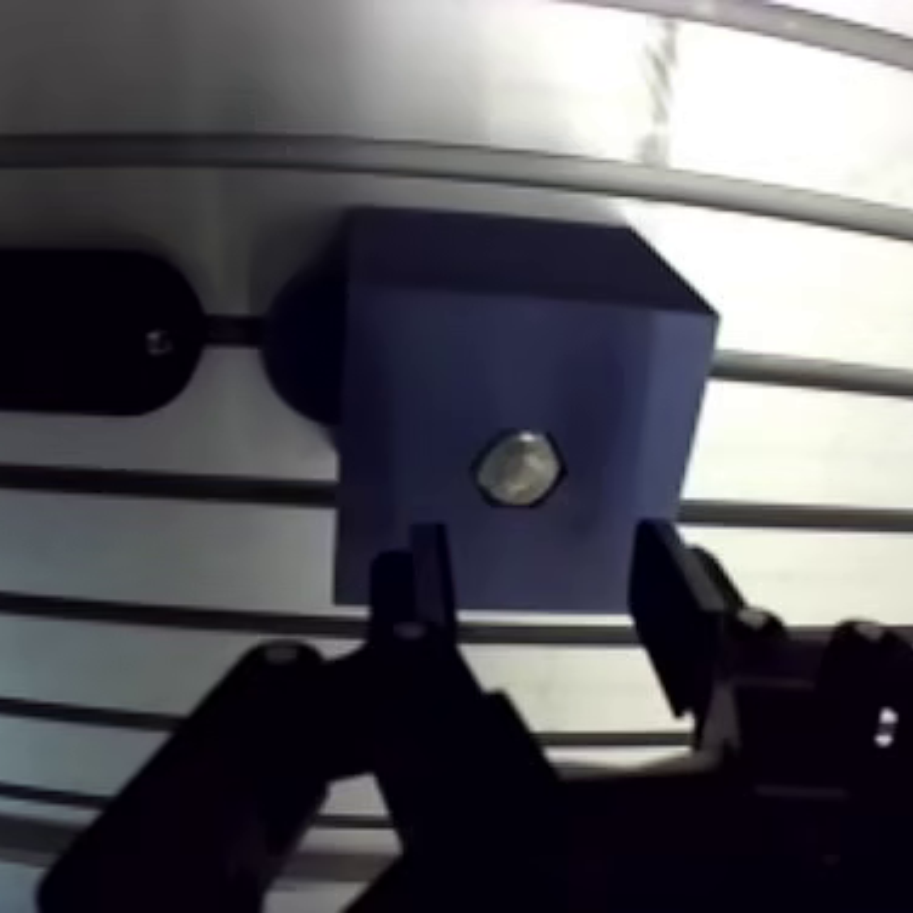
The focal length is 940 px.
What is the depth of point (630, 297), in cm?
18.2
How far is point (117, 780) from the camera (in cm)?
33.8
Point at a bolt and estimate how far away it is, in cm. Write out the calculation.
Pixel: (518, 464)
Edges: (489, 499), (549, 439)
Apparent size = √((549 - 489)² + (499 - 439)²) = 85 px
Physical size ≈ 1.8 cm
Depth = focal length × physical size / apparent size = 940 × 1.8 / 85 = 19.9 cm
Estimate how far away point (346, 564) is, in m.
0.202
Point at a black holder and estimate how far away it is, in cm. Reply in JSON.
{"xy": [32, 331], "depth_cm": 23.7}
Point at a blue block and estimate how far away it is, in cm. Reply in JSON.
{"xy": [450, 314], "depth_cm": 17.6}
